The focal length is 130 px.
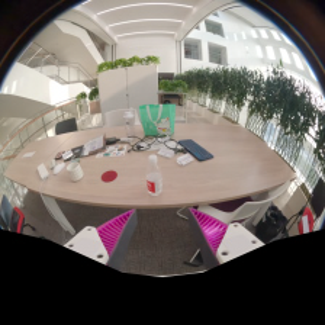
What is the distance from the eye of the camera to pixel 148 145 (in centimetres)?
86.4

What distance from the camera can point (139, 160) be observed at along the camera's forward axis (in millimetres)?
737

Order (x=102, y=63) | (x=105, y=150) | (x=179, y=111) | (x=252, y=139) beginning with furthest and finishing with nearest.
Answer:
1. (x=179, y=111)
2. (x=102, y=63)
3. (x=252, y=139)
4. (x=105, y=150)

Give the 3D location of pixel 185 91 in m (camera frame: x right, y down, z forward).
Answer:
(0.593, -1.896, 3.053)

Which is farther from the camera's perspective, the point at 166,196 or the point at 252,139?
the point at 252,139

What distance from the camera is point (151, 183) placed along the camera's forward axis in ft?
1.591

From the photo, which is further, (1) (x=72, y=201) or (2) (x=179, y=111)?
(2) (x=179, y=111)

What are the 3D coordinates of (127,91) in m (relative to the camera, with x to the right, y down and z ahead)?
(-0.918, -1.761, 2.772)

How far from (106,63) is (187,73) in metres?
3.480

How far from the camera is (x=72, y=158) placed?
743 millimetres

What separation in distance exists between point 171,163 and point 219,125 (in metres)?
0.979

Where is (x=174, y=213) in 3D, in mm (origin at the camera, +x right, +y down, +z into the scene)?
(133, 598, 1361)

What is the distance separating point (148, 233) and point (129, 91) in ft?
10.032

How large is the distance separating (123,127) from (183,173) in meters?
0.910

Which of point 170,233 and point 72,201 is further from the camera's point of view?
point 170,233

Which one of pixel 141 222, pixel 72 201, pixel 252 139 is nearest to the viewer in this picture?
pixel 72 201

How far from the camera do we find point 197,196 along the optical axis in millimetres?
512

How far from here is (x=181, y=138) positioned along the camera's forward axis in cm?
99.2

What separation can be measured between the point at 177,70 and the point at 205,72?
222.1cm

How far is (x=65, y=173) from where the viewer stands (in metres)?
0.622

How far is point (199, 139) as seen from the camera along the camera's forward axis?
97.6 cm

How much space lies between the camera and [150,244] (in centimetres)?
105.0

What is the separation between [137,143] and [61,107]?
5380 mm
